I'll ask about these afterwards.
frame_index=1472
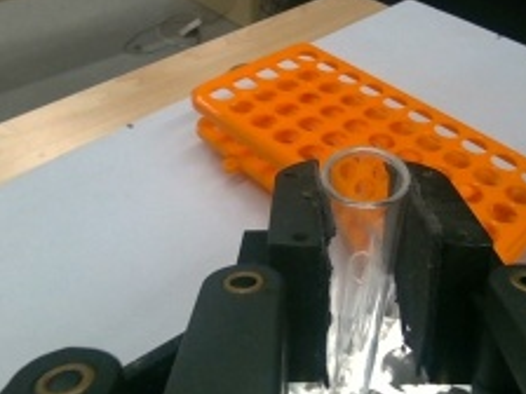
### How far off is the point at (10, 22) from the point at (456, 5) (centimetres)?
Approximately 159.1 centimeters.

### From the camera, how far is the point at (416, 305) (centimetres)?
Approximately 8.6 centimeters.

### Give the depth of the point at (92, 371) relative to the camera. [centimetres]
Approximately 6.3 centimeters.

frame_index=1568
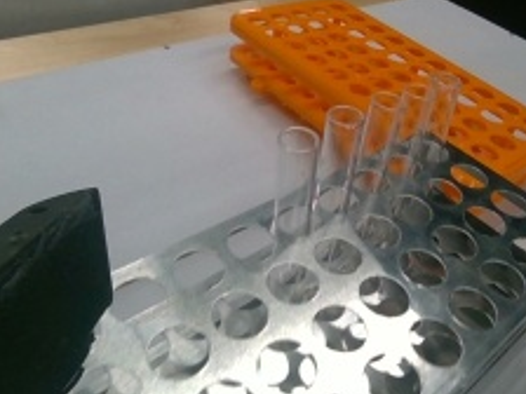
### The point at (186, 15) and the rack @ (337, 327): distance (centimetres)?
Approximately 47.0 centimeters.

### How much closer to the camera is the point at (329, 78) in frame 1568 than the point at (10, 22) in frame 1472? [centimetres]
157.4 centimeters.

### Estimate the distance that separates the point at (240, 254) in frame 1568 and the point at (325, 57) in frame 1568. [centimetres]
Approximately 22.8 centimeters.

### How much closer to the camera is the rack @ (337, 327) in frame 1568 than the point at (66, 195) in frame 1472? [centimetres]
19.7 centimeters.

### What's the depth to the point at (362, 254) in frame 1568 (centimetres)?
Approximately 19.4 centimeters.

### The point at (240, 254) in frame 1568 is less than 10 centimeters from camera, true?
No.

